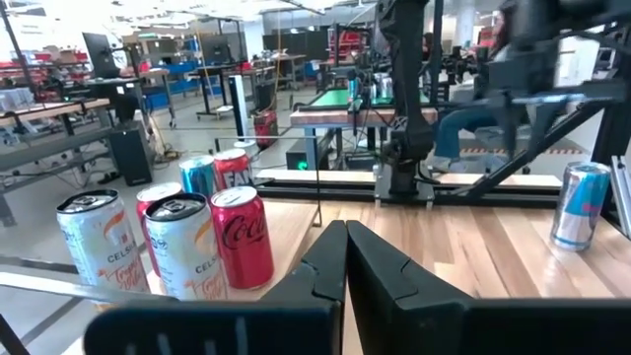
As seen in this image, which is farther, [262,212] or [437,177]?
[437,177]

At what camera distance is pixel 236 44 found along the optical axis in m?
4.796

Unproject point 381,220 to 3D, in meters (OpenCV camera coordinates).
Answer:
(0.127, 0.080, 0.642)

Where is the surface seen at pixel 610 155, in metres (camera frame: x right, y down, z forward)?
(0.531, -0.045, 0.572)

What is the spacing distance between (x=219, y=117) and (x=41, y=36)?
2384mm

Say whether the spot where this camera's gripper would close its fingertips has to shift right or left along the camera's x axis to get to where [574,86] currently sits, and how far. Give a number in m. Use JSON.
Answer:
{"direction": "right", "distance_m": 0.292}

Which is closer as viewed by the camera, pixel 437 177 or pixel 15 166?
pixel 437 177

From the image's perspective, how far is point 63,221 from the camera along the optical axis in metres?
0.301

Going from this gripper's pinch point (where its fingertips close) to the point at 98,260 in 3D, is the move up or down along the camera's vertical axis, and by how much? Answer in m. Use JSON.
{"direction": "down", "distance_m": 0.061}

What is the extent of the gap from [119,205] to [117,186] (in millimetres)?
3645

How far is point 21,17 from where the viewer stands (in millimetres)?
3789

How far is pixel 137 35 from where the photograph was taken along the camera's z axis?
443.2 cm

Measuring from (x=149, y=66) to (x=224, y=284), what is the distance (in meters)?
5.287

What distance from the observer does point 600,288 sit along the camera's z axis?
428 millimetres

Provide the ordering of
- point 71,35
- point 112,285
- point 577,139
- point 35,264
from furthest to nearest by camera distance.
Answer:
point 71,35, point 577,139, point 35,264, point 112,285

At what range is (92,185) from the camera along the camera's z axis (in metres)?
3.395

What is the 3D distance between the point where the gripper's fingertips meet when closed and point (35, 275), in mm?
272

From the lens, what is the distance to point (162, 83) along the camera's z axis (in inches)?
201.75

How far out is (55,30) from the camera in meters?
3.983

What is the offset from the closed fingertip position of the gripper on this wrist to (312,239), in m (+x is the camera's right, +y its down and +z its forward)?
(-0.021, 0.089, 0.482)

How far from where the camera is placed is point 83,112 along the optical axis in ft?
11.163

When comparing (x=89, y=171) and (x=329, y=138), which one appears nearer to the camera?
(x=329, y=138)

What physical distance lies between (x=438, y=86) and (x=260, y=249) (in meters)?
1.878

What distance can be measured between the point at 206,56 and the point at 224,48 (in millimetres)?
306

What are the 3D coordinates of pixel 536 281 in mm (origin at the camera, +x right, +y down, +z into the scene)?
(311, 144, 449)

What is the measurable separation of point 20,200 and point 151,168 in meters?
1.205

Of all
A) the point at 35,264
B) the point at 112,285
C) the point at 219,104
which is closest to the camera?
the point at 112,285
